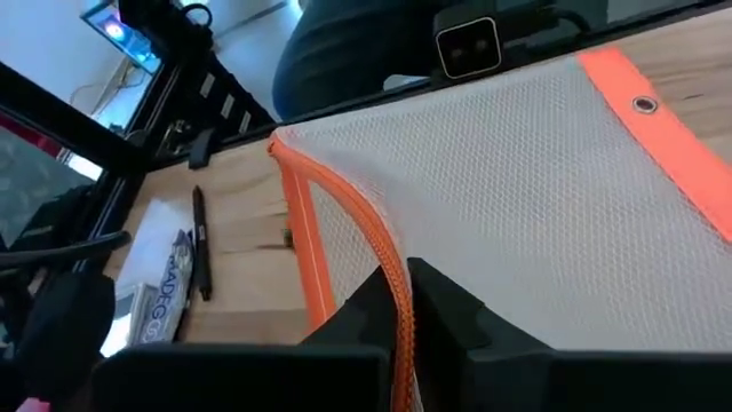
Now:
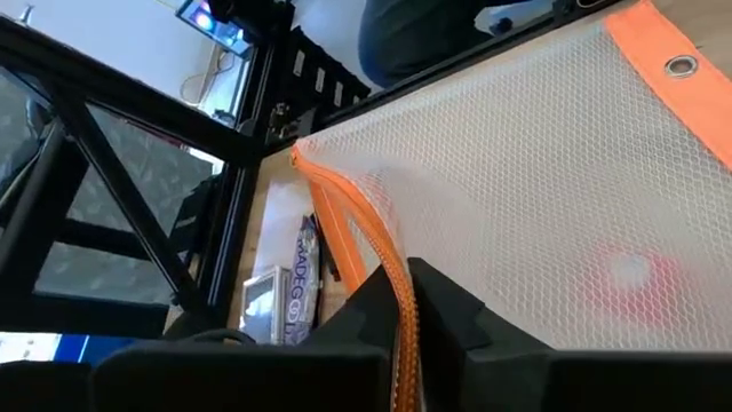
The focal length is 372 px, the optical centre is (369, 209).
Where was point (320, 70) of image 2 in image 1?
[230, 96]
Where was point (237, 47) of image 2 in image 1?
[149, 65]
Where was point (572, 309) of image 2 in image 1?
hidden
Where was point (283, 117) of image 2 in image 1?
[180, 135]
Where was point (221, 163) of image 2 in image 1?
[99, 170]
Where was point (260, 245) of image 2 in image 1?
[127, 261]
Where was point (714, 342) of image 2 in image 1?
hidden
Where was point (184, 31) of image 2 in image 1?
[90, 36]
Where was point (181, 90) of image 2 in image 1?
[72, 98]
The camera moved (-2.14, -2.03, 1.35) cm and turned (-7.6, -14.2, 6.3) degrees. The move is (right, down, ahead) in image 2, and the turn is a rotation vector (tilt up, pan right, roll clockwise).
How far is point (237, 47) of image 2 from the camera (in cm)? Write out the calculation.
In image 1: (149, 65)
Lens distortion: small
Without the rotation = (149, 65) rotated by (7.6, 14.2, -6.3) degrees = (236, 44)
Disparity in y = 44 - 47 = -3 px, too small to triangulate
Depth: about 241.8 cm
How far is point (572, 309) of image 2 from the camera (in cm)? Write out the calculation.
In image 1: hidden, so can't triangulate
Depth: about 22.3 cm
